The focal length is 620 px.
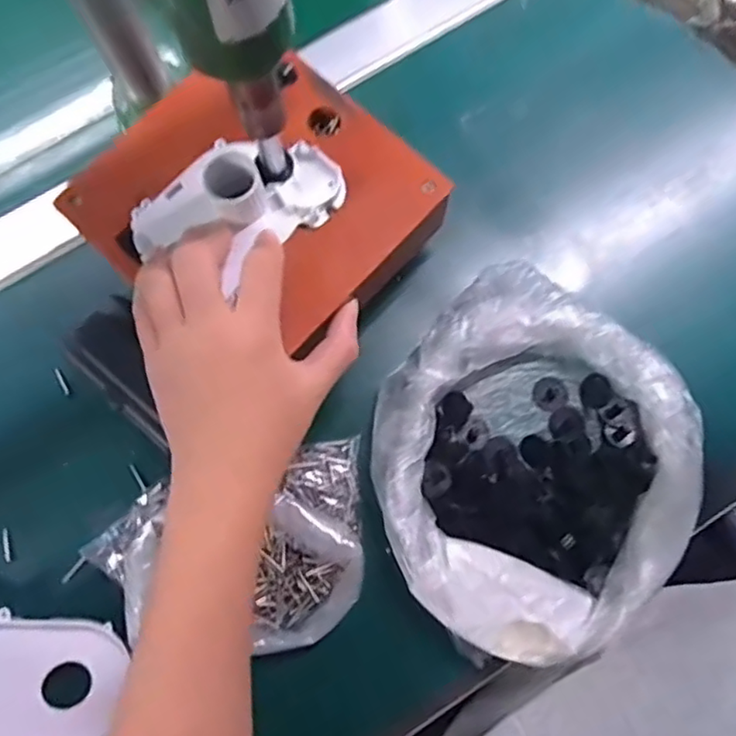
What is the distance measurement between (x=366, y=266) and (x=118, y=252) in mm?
127

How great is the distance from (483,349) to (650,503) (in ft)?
0.409

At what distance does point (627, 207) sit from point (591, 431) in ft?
0.487

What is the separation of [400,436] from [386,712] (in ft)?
0.495

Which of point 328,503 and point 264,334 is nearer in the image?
point 264,334

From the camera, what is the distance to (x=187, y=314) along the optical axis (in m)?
0.280

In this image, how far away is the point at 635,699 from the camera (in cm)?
26.8

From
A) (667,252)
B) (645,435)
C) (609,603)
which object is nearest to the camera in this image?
(609,603)

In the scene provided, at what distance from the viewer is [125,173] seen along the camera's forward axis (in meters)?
0.334

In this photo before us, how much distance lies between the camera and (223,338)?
0.283 m

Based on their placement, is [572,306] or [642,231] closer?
[572,306]

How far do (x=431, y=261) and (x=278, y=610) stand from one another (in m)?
0.229

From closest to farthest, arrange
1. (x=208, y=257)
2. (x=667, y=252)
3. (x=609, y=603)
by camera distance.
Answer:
(x=208, y=257) < (x=609, y=603) < (x=667, y=252)

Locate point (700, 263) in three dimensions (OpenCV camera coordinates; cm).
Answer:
(20.9, -6.6, 39.0)

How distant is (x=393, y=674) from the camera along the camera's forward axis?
1.130ft

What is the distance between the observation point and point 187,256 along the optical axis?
278 mm

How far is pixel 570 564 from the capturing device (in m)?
0.328

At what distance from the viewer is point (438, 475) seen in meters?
0.343

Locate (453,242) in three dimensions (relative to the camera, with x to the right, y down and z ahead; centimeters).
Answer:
(5.5, -8.1, 40.1)

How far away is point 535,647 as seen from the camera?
310 millimetres

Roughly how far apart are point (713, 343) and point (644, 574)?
0.156 meters

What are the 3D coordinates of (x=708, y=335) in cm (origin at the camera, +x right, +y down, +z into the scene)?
(21.5, -2.0, 39.2)
